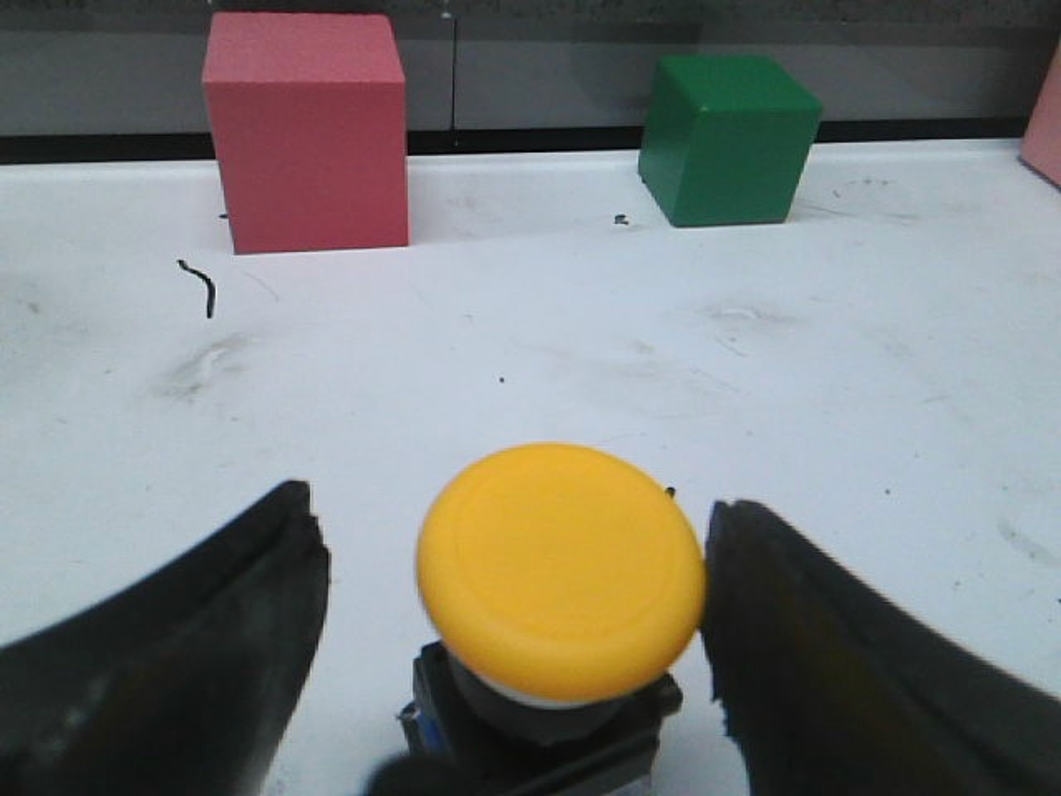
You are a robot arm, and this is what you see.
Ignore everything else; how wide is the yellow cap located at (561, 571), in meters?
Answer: I'd estimate 0.036 meters.
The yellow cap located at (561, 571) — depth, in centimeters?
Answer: Approximately 10.0 centimeters.
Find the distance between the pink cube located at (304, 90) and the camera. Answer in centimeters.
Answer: The camera is 24.7 centimeters from the pink cube located at (304, 90).
